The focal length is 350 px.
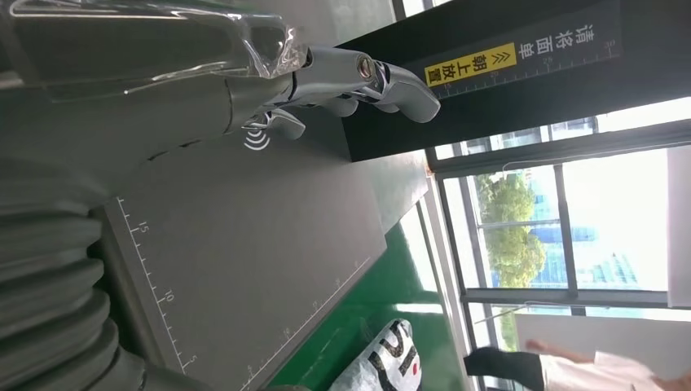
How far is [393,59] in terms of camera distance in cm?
38.9
